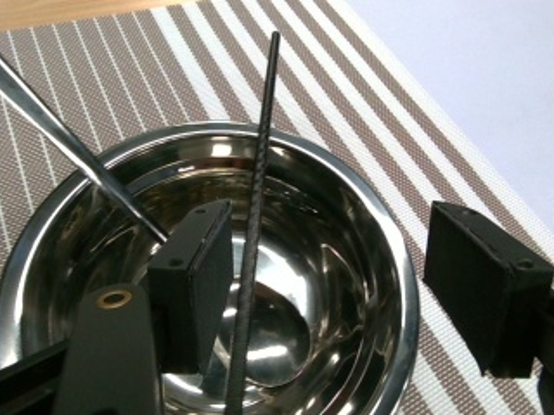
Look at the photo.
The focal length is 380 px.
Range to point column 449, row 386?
About 0.166 meters.
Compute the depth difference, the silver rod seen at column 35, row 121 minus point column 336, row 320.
Depth difference is -0.024 meters.
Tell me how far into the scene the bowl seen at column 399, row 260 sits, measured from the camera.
Somewhere near 0.138 meters.
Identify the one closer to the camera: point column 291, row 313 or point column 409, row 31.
Point column 291, row 313 is closer to the camera.
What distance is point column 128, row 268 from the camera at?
Maybe 0.163 meters.
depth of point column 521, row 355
The camera is 0.070 meters from point column 521, row 355.
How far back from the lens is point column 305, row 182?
About 0.165 meters from the camera.
